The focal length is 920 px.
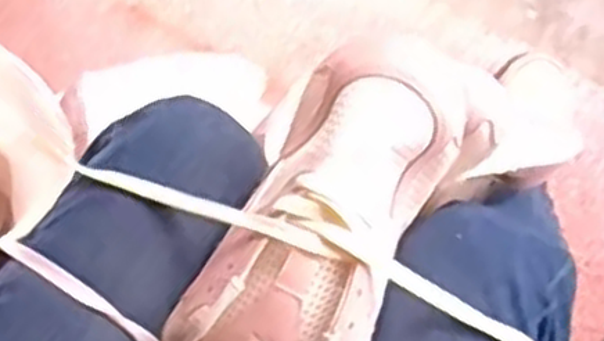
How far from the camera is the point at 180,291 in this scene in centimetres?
46.8

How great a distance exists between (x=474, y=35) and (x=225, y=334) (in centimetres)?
63.6

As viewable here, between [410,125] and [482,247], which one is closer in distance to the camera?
[410,125]

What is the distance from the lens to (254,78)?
0.824m

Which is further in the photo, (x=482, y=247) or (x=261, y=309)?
(x=482, y=247)

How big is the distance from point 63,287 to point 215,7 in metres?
0.596

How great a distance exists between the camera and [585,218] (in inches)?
37.76

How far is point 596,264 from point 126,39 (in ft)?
1.746

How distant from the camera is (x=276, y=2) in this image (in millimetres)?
1014

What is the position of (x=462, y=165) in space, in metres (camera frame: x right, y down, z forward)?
(0.085, -0.002, 0.517)

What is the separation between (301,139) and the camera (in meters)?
0.484

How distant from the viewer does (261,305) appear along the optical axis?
0.449m

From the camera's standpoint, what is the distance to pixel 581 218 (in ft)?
3.150

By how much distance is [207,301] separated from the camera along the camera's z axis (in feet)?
1.441

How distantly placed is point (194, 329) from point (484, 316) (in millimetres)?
148

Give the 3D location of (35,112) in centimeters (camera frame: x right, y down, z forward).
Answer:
(-17.1, -3.7, 57.6)

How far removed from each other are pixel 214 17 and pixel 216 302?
0.614 metres

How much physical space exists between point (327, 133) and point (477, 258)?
0.105 m

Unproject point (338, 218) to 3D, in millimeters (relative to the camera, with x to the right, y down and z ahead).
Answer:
(17, 23, 446)

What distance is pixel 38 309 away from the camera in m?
0.457
